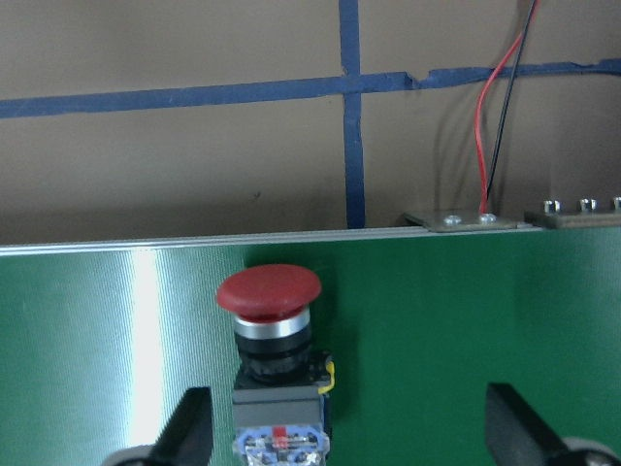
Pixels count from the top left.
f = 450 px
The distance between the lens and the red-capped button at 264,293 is 16.6 centimetres.
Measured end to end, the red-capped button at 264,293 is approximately 3.9 centimetres.
